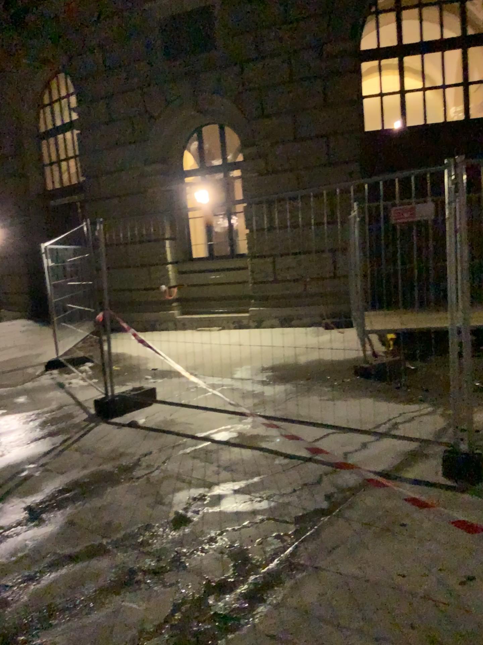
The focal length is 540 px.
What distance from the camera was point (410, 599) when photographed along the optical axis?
223cm

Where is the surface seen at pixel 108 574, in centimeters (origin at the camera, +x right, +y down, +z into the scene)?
(-63, 124, 257)

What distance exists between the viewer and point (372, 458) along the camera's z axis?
3.62m

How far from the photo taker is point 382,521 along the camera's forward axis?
284 cm

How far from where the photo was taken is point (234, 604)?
2.29 m

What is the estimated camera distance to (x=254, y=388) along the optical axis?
4.42 metres

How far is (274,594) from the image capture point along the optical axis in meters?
2.34

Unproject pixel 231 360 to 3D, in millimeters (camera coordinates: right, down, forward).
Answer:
(-76, 379, 4535)

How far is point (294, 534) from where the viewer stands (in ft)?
9.21

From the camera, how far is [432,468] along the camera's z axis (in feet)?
10.7

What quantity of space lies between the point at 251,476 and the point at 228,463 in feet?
0.94

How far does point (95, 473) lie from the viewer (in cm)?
383

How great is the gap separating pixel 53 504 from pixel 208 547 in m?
1.21

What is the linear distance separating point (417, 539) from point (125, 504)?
172 cm

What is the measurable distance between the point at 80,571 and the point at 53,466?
1561 mm

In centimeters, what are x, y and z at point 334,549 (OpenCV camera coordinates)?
(46, 115, 263)
